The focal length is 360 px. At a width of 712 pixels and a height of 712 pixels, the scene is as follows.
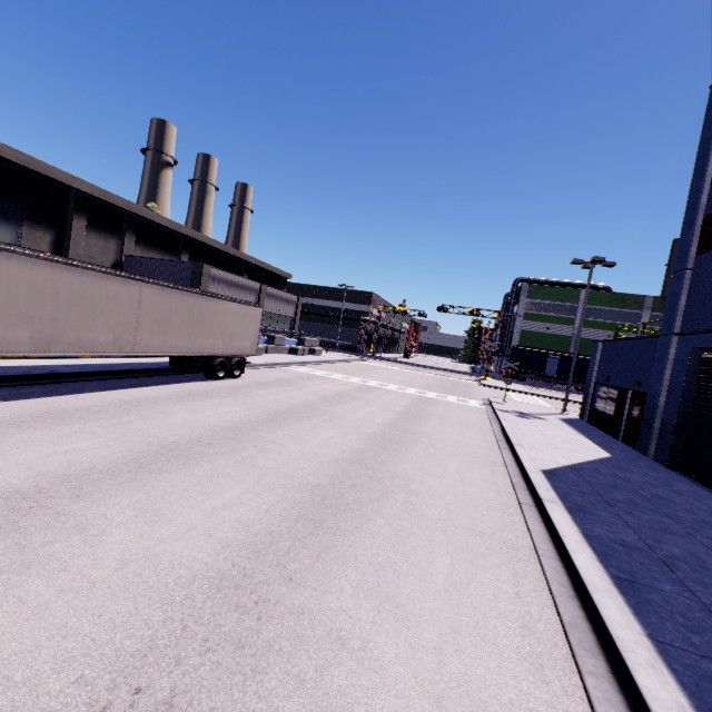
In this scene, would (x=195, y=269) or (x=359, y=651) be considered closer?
(x=359, y=651)

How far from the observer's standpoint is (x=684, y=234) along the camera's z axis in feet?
46.4

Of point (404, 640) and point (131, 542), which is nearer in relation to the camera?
point (404, 640)

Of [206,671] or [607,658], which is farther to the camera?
[607,658]

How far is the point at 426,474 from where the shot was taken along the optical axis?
9.00 m

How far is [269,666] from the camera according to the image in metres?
3.32

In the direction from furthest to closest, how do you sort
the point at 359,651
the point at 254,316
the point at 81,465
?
1. the point at 254,316
2. the point at 81,465
3. the point at 359,651

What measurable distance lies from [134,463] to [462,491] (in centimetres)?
704

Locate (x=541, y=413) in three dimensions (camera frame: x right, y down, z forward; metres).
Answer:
(11.46, 3.55, 22.03)

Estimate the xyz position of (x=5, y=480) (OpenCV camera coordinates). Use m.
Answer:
(-5.64, 1.99, 5.72)

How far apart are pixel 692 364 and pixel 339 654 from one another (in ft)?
51.0

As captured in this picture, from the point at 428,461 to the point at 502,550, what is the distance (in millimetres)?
4120

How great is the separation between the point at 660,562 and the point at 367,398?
539 inches

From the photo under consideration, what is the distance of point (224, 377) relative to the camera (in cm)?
1731

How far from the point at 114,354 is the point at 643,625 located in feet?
45.9

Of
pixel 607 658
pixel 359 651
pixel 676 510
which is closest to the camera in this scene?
pixel 359 651

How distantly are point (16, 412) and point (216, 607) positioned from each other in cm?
853

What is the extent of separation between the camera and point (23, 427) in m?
7.91

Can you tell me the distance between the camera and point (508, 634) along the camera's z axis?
164 inches

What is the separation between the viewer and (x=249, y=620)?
3.80m

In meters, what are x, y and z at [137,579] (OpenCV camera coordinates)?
(-2.53, 2.58, 4.12)

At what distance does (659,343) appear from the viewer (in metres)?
14.6

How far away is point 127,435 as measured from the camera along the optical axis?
27.6 feet
